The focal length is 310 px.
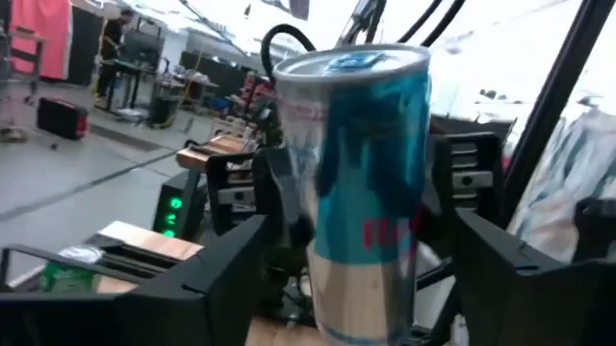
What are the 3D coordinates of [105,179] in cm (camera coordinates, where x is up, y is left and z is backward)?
(-3.5, 191.1, -289.0)

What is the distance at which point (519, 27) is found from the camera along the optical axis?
3.464 m

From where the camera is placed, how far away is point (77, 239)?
1.960 m

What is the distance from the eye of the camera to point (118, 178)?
9.801 feet

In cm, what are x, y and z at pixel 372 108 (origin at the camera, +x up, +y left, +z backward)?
(2.1, -1.9, -9.6)

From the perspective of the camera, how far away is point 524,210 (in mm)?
2567

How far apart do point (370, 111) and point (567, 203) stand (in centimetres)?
262.0

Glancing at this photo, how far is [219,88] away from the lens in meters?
5.026

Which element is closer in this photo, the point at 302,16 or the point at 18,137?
the point at 18,137

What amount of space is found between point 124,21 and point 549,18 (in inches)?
216.14

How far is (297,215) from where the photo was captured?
0.128 m

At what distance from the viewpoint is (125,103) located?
4.819 metres

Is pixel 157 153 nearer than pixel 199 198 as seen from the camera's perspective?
No

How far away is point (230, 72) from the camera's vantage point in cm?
497.7

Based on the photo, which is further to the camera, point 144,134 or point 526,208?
point 144,134

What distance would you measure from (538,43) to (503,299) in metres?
4.197

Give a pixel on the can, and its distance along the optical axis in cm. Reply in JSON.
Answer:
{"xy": [356, 173], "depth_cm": 10.5}

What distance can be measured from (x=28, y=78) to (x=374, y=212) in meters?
6.007
